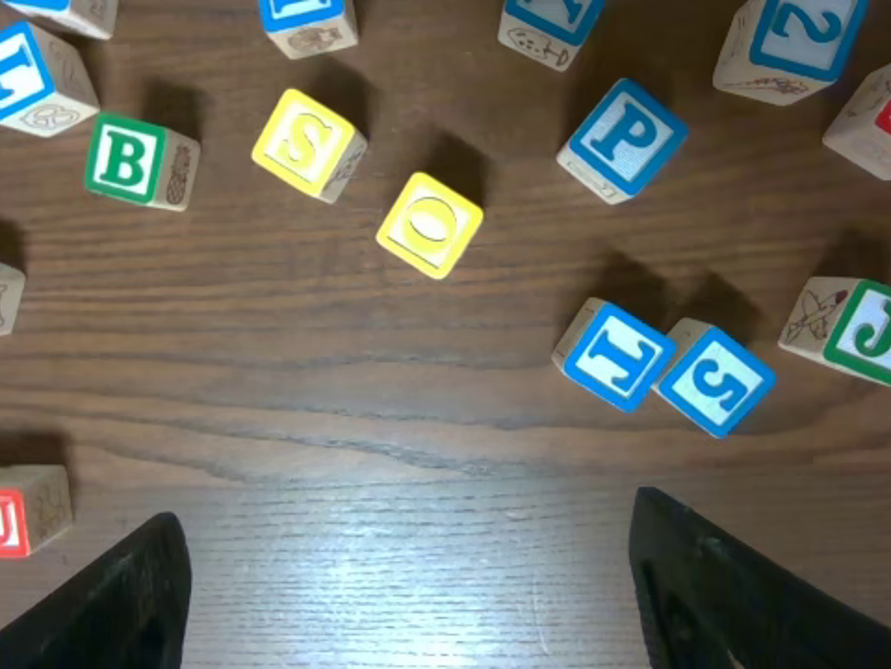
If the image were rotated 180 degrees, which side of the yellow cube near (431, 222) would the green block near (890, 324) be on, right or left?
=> left
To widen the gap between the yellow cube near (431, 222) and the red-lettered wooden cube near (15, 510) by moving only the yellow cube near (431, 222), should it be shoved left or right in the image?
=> right
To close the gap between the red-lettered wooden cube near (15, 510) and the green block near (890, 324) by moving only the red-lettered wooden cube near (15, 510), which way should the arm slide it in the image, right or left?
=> right
